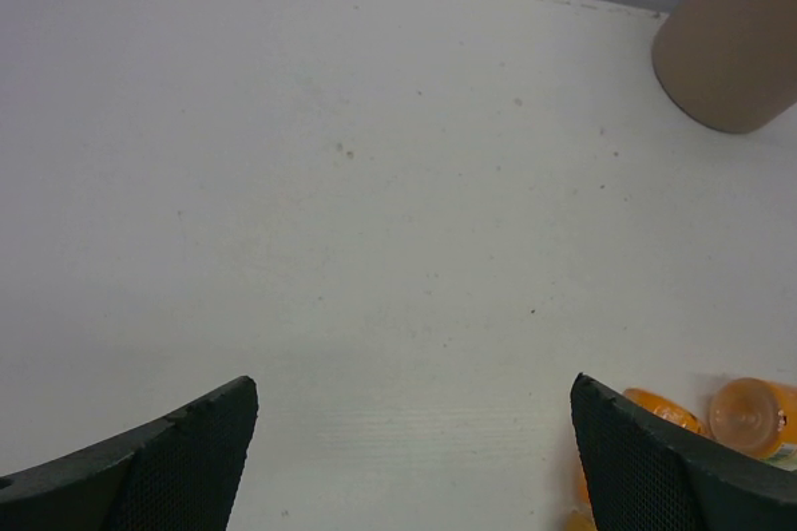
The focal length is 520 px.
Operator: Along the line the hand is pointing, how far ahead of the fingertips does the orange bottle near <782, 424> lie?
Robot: 11.4 centimetres
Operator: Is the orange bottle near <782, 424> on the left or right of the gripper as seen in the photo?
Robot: Right
